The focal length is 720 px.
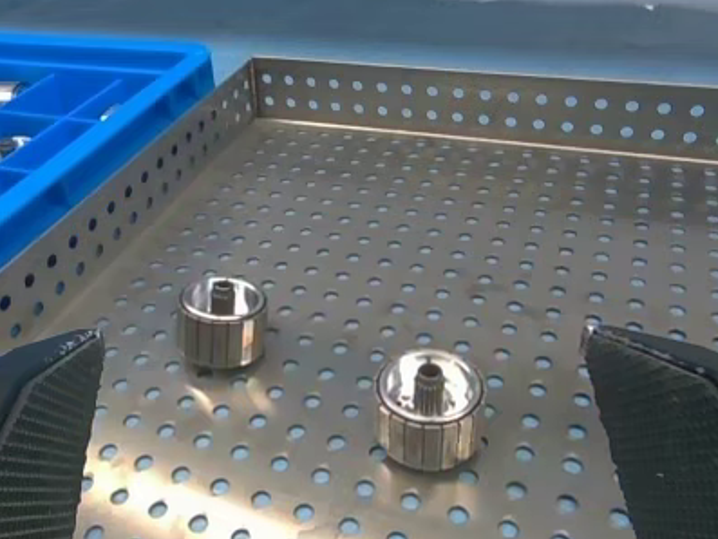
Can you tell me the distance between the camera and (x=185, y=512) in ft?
0.797

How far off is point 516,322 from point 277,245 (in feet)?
0.417

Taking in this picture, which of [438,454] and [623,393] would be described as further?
[438,454]

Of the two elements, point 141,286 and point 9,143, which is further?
point 9,143

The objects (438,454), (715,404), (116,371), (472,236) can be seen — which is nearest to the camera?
(715,404)

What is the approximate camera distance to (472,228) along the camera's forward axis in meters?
0.379

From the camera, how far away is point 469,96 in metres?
0.448

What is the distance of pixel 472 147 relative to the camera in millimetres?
453

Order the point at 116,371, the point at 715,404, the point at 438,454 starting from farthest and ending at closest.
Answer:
the point at 116,371
the point at 438,454
the point at 715,404

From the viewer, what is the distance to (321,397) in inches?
11.35

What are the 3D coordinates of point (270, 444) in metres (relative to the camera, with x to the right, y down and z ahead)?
(-0.034, 0.066, 0.269)

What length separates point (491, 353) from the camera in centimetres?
30.7

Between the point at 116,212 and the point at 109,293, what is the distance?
0.151 ft

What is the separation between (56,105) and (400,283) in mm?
316

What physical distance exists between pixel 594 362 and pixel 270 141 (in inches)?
15.45

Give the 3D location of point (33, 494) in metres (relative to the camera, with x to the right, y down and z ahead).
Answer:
(-0.034, 0.023, 0.070)

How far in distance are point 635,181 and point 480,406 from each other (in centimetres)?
21.5

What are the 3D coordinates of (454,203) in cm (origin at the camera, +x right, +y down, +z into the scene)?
(5.0, -3.6, 40.0)

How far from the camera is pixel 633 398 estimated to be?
96 millimetres

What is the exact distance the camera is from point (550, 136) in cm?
44.5

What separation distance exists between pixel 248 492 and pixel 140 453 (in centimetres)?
4.7

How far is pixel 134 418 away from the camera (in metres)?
0.280
